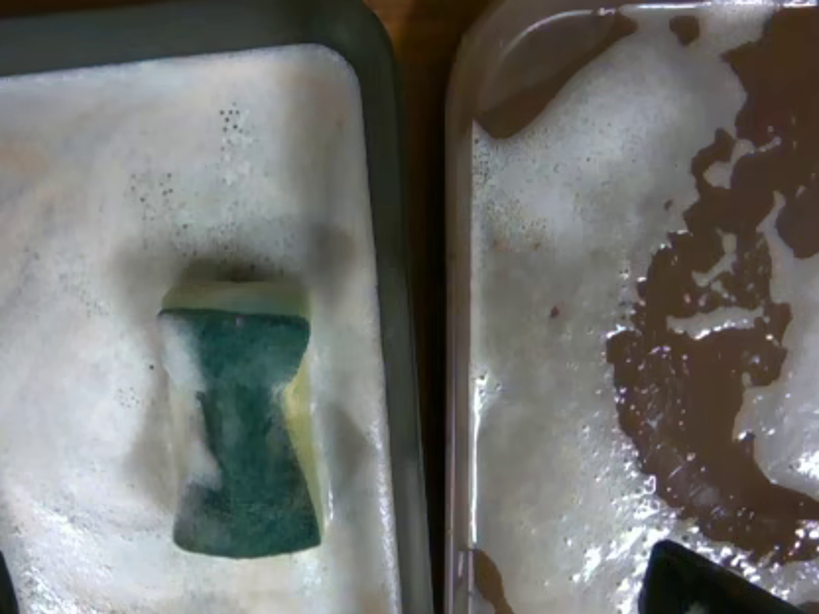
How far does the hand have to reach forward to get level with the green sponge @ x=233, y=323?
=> around 0.117 m
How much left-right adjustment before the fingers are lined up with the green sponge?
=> left: 0.031 m
